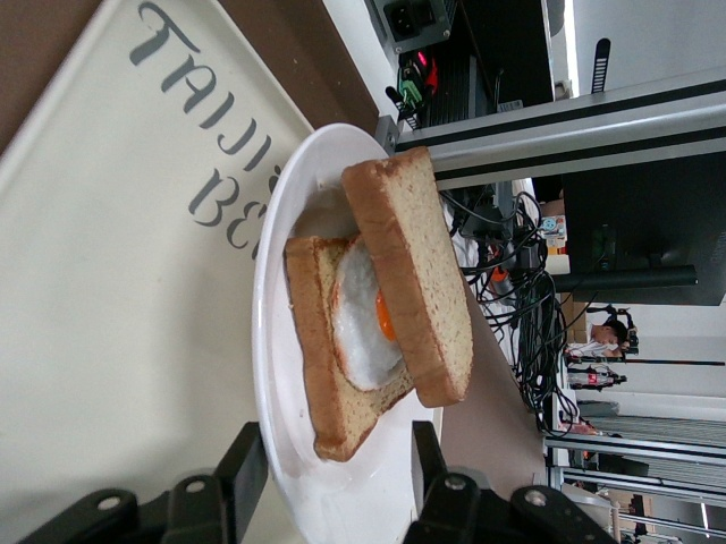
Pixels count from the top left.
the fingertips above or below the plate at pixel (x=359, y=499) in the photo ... Above.
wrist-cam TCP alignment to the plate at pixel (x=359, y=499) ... 0.01 metres to the right / 0.06 metres down.
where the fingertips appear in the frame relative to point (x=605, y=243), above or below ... Below.
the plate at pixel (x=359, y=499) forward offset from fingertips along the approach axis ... 0.05 metres.
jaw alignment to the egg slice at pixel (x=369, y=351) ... 0.01 metres to the right / 0.02 metres up.
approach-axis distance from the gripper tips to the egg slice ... 0.05 metres.
